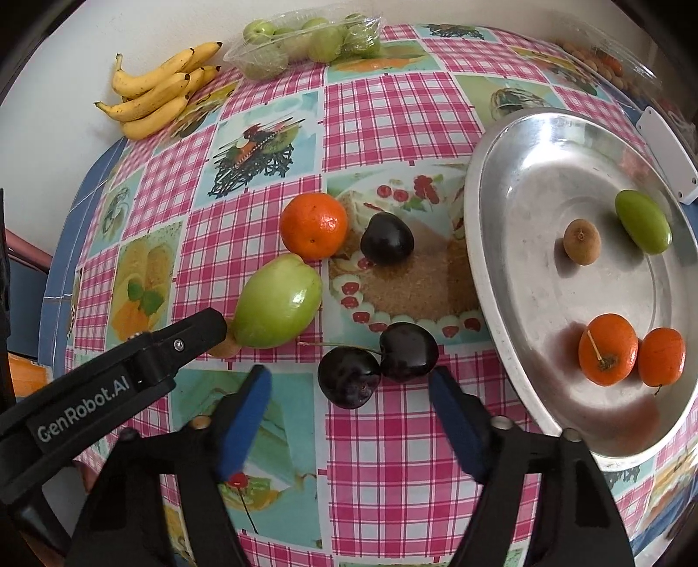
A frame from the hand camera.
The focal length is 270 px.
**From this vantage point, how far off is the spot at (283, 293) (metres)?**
About 0.119 m.

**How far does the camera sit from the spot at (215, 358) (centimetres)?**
About 15.6 cm.

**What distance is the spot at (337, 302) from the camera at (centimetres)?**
About 14.8 cm.

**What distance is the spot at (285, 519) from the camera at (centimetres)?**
About 11.9 cm.

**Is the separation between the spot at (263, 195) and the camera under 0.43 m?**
Yes.

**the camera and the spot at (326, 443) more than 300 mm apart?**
No.

